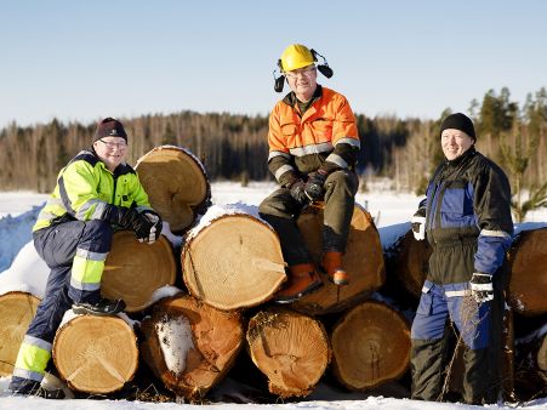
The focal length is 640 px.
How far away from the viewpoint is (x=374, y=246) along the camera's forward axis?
5564 mm

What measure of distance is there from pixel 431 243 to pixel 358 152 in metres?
1.00

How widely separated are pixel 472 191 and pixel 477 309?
0.93m

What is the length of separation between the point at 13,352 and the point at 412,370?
3460 millimetres

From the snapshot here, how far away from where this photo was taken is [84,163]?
203 inches

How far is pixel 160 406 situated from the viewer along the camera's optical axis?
13.3 ft

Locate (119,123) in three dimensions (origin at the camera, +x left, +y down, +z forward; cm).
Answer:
(130, -69, 535)

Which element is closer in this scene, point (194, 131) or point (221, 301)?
point (221, 301)

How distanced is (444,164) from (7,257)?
41.7ft

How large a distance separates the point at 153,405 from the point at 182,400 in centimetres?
121

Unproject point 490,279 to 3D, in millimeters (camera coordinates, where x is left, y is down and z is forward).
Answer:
(-1649, 567, 4872)

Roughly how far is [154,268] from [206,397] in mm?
1192

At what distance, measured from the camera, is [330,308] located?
546 cm

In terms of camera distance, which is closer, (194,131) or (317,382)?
(317,382)

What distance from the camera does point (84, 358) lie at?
5162mm

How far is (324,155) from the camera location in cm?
569

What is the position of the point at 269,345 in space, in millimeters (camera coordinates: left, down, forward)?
(30, 1146, 5219)

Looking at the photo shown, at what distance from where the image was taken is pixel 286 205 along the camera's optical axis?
18.0 feet

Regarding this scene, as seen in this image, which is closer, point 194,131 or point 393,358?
point 393,358

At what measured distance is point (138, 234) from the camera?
5.14 metres

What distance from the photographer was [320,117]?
5663 mm
